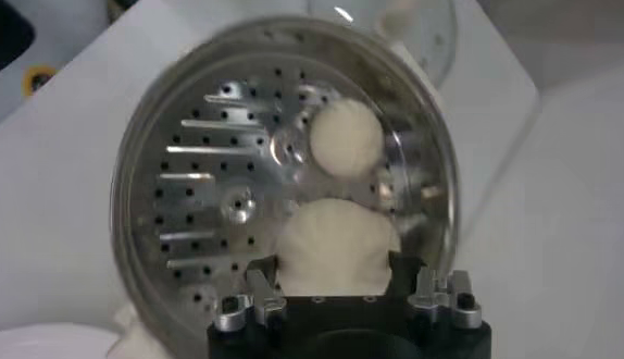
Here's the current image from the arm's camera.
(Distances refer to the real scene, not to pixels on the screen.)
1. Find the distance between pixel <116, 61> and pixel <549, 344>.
roughly 24.7 inches
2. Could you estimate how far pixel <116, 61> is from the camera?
roughly 16.8 inches
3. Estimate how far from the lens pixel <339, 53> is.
roughly 13.1 inches
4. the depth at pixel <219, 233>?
roughly 12.7 inches
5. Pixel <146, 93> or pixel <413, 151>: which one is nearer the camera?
pixel <146, 93>
